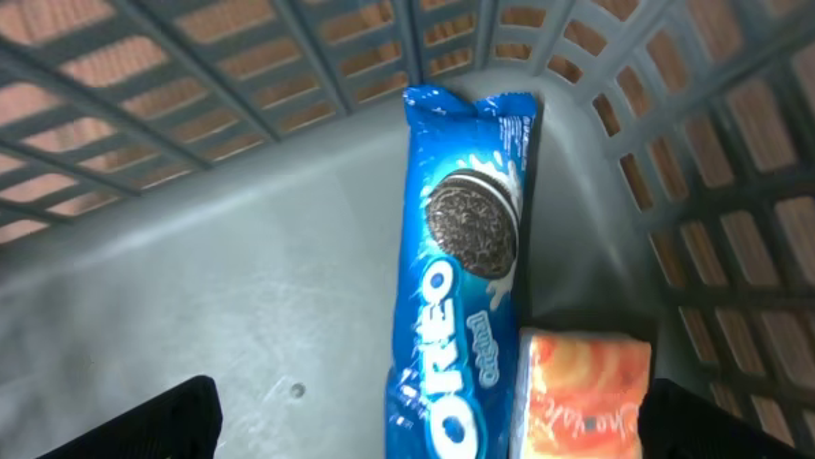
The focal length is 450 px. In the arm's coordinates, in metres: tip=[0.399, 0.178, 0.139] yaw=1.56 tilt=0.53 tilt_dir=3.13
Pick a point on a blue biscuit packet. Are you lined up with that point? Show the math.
Blue biscuit packet: at (448, 398)
Going straight down, the gripper lands at: (424, 342)
Error right in the image ≈ 0.011 m
Error up in the image ≈ -0.024 m
Image right, in the arm's axes = (cos(yaw), sin(yaw)) = (cos(1.56), sin(1.56)) = (0.011, 1.000)
Image up, in the arm's axes = (-sin(yaw), cos(yaw)) = (-1.000, 0.011)
Move = error right × image right + error up × image up = 0.011 × (0.011, 1.000) + (-0.024) × (-1.000, 0.011) = (0.024, 0.011) m
Goal = tip + move = (0.399, 0.178) + (0.024, 0.011) = (0.423, 0.189) m
Distance to move = √(0.024² + 0.011²) = 0.026 m
Lined up (within 0.02 m)? 0.026 ≥ 0.02, so no
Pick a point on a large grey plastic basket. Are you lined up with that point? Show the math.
Large grey plastic basket: at (219, 275)
Going straight down, the gripper lands at: (424, 342)
Error right in the image ≈ -0.102 m
Error up in the image ≈ 0.028 m
Image right, in the arm's axes = (cos(yaw), sin(yaw)) = (cos(1.56), sin(1.56)) = (0.011, 1.000)
Image up, in the arm's axes = (-sin(yaw), cos(yaw)) = (-1.000, 0.011)
Move = error right × image right + error up × image up = -0.102 × (0.011, 1.000) + 0.028 × (-1.000, 0.011) = (-0.029, -0.102) m
Goal = tip + move = (0.399, 0.178) + (-0.029, -0.102) = (0.370, 0.076) m
Distance to move = √((-0.029)² + (-0.102)²) = 0.106 m
Lined up (within 0.02 m)? 0.106 ≥ 0.02, so no
